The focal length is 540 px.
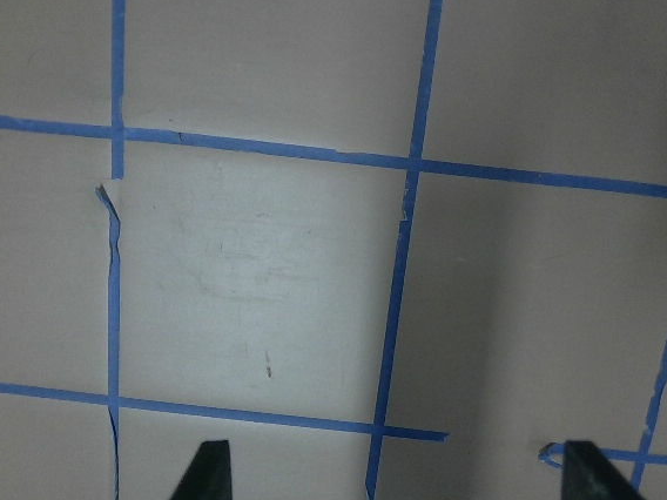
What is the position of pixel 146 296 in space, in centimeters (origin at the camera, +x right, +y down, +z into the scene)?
(-16.2, 4.0, 47.6)

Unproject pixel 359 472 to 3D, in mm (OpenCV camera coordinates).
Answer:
(25, 207, 503)

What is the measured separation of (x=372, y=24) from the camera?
16.44 inches

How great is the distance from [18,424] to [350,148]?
1.303ft

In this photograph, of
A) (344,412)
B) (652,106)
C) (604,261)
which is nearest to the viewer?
(652,106)

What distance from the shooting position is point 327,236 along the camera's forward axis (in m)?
0.46

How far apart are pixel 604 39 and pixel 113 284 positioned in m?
0.45

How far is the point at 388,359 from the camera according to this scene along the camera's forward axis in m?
0.48

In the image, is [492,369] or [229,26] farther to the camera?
[492,369]

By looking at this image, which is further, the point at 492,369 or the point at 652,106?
the point at 492,369

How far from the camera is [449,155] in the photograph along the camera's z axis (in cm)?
43.6

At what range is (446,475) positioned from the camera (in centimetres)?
49.9

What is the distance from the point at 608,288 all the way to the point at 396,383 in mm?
200

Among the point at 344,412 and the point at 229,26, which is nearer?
the point at 229,26

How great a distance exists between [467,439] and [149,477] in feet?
0.98

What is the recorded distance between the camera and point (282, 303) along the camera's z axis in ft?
1.55

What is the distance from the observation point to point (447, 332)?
1.539ft

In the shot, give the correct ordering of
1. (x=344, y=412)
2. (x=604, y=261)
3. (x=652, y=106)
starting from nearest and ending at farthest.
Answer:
(x=652, y=106) < (x=604, y=261) < (x=344, y=412)

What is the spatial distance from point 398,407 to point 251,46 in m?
0.33

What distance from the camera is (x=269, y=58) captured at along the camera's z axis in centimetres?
42.7

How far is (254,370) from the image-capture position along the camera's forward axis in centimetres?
48.6

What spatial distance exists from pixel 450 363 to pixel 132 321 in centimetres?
28.2

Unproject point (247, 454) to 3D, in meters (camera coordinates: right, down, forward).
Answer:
(-0.080, 0.190, 0.505)
